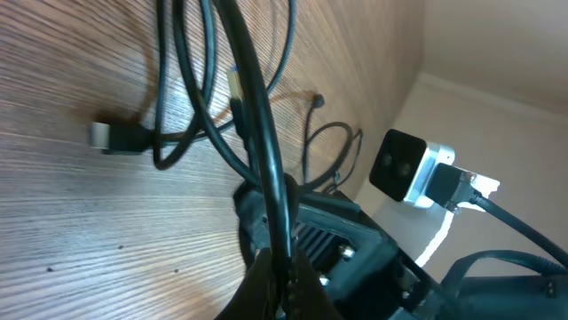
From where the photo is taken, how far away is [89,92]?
5.99 inches

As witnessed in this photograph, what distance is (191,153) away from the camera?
236mm

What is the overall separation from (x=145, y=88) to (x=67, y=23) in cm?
5.2

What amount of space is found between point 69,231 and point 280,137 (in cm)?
22.4

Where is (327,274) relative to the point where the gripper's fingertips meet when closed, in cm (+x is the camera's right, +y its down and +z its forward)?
(2.4, 2.8, 6.0)

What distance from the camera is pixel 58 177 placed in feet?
0.520

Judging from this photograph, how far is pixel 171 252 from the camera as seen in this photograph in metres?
0.272

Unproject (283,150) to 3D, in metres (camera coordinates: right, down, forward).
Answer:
(-0.001, -0.013, 0.368)

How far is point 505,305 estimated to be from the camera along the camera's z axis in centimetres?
16.6

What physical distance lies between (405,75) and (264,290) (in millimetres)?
783

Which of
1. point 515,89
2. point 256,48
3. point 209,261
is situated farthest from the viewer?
point 515,89

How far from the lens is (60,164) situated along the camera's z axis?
0.156 metres

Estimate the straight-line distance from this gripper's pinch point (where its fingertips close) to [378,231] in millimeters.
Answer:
76

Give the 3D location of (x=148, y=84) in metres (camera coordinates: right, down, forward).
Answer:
(-0.085, -0.047, 0.178)

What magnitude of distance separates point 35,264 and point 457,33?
2.607ft

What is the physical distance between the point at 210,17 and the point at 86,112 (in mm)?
92

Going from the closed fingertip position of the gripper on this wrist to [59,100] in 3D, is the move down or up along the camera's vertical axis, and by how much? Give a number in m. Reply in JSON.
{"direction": "up", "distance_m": 0.064}

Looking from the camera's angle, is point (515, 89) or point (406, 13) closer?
point (406, 13)

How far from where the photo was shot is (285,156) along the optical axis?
1.250 feet

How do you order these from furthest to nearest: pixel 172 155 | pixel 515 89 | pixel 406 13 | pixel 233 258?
pixel 515 89
pixel 406 13
pixel 233 258
pixel 172 155

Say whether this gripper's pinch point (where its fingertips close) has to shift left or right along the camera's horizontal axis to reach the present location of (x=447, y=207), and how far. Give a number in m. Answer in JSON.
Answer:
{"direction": "right", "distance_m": 0.092}

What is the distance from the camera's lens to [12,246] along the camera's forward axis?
156mm

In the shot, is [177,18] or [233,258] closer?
[177,18]

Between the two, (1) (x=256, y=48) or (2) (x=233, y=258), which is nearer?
(1) (x=256, y=48)

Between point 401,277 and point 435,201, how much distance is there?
4.7 centimetres

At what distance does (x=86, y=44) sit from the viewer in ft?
0.466

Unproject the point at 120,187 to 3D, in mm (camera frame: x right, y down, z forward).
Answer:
(-112, 18, 194)
